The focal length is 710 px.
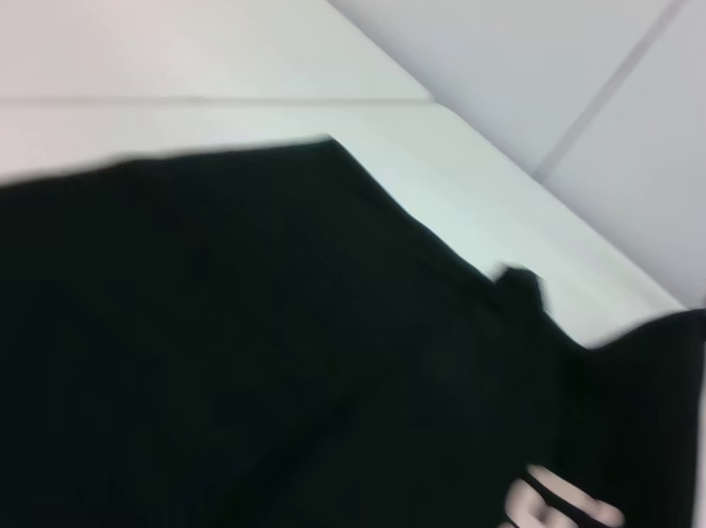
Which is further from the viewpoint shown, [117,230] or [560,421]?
[560,421]

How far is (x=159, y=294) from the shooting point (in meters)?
0.363

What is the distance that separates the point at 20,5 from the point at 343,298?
324 millimetres

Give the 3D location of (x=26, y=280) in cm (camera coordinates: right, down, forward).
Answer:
(-14.7, 0.7, 32.3)

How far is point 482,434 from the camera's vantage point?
42.1cm

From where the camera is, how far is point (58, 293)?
0.328m

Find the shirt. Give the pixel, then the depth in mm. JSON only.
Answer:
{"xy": [219, 331], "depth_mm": 367}

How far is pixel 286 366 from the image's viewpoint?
0.374 metres

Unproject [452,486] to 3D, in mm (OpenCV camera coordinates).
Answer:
(52, 117, 374)

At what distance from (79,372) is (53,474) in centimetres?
5.0

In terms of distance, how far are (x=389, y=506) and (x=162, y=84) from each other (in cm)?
36.9

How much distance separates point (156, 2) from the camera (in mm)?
664

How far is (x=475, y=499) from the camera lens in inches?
14.83

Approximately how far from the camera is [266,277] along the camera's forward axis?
16.62 inches

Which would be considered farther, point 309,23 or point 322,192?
point 309,23

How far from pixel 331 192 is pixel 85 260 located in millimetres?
237

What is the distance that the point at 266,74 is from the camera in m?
0.682

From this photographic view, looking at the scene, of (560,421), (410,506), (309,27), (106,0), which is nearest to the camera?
(410,506)
